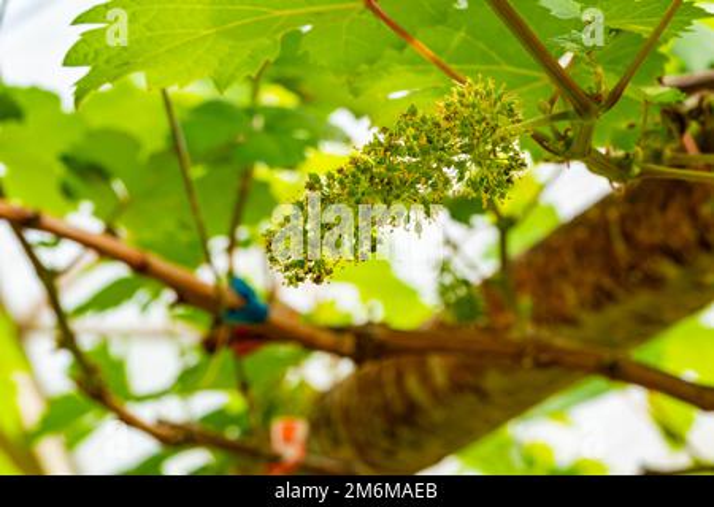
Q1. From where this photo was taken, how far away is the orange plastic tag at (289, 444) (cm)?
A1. roughly 96 cm

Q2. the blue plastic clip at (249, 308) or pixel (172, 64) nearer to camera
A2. pixel (172, 64)

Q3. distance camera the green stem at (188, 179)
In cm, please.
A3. roughly 87 cm

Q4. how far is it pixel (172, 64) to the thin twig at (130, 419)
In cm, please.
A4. roughly 28 cm

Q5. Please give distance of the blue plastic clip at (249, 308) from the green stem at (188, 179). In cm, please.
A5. roughly 9 cm

